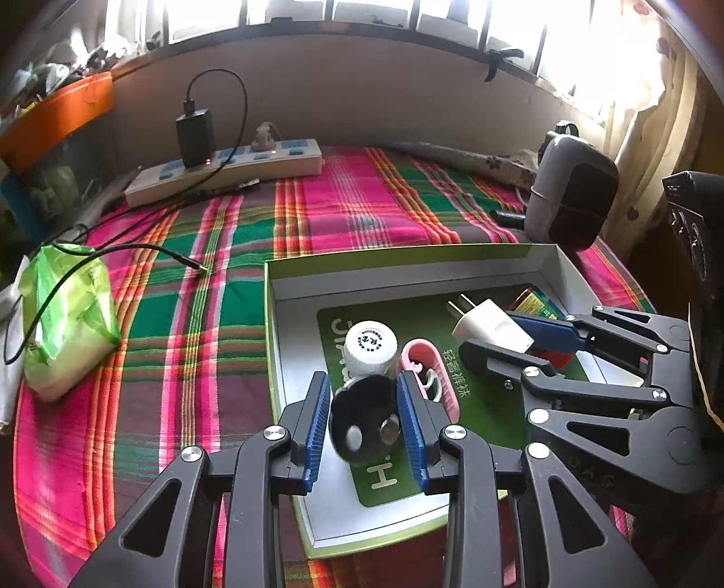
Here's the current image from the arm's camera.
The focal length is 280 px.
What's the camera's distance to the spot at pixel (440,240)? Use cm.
About 22.8 cm from the camera.
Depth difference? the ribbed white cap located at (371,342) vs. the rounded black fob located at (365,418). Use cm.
Roughly 3.1 cm.
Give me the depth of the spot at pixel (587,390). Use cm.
I'd say 7.7 cm.
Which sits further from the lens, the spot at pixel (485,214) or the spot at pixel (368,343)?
Looks like the spot at pixel (485,214).
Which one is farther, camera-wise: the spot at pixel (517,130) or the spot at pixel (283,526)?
The spot at pixel (517,130) lies farther out.
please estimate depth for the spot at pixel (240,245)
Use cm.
About 20.6 cm from the camera.
